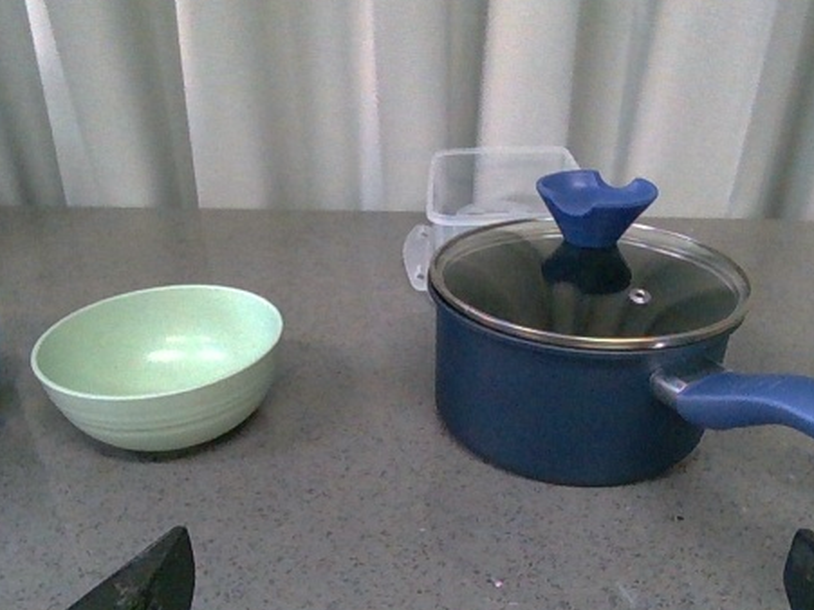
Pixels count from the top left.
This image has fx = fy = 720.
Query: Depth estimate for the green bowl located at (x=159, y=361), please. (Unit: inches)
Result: 17.8 in
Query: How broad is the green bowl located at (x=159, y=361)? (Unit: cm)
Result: 12.3 cm
